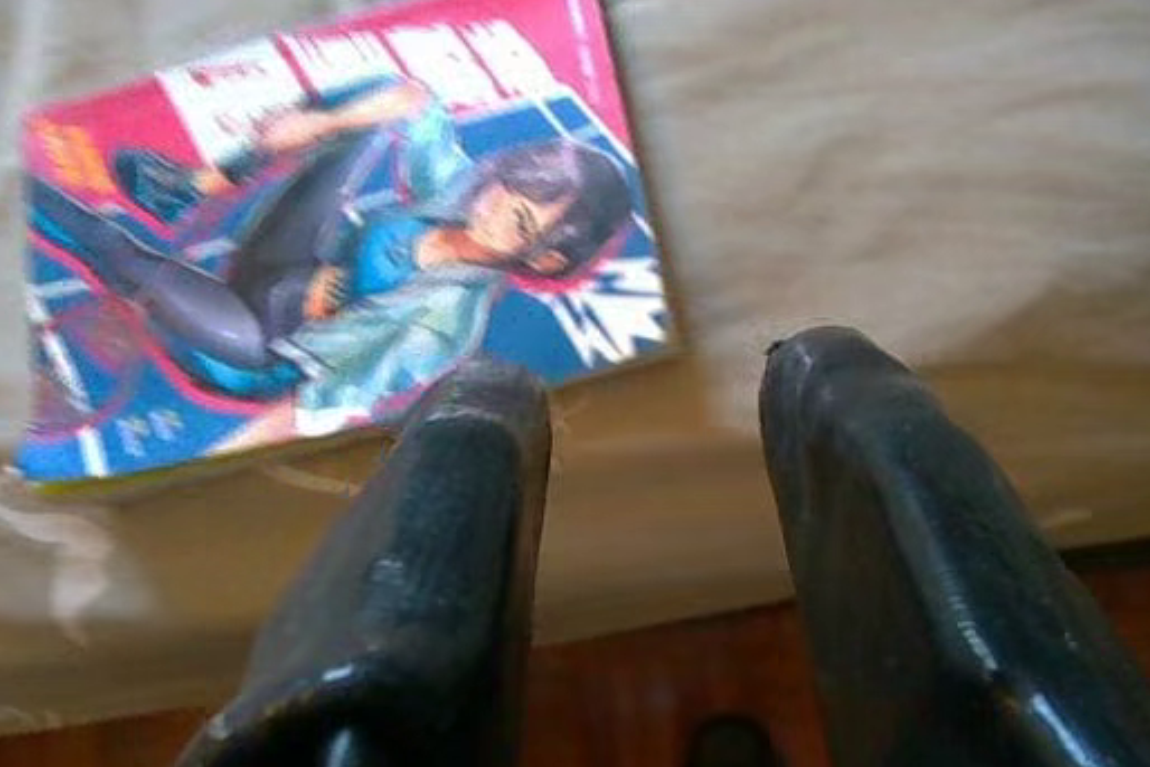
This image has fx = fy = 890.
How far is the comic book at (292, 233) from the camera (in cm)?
29.8
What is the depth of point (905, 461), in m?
0.067
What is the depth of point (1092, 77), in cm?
26.1
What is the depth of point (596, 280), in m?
0.274
